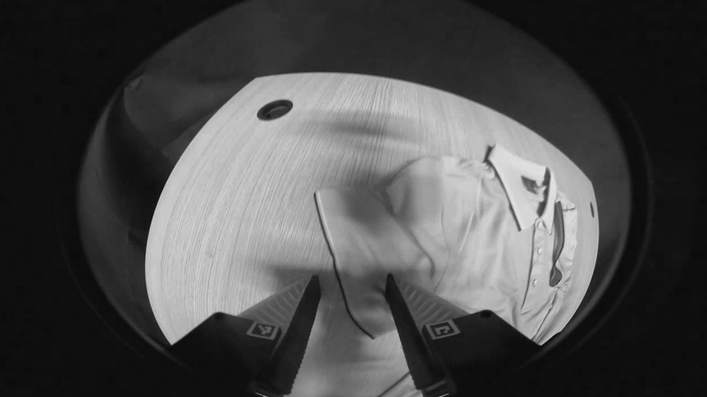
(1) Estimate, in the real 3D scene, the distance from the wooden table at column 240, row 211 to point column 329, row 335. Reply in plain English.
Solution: ~162 mm
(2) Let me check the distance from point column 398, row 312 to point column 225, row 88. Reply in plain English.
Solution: The distance is about 506 mm.
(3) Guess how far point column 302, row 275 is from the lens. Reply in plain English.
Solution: 141 mm from the camera.
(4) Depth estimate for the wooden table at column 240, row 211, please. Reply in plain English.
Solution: Maybe 162 mm.
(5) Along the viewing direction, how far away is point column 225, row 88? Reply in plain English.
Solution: 255 mm or so.
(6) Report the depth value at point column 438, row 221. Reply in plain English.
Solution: 153 mm, roughly.
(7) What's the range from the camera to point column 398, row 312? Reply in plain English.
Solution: Around 93 mm.
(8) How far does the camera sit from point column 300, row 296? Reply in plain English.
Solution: It's roughly 101 mm from the lens.
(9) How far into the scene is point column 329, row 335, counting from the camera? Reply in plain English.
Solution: Roughly 119 mm.
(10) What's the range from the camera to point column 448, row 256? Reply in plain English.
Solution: It's about 141 mm away.
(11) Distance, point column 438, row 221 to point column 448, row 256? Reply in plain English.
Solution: It comes to 39 mm.
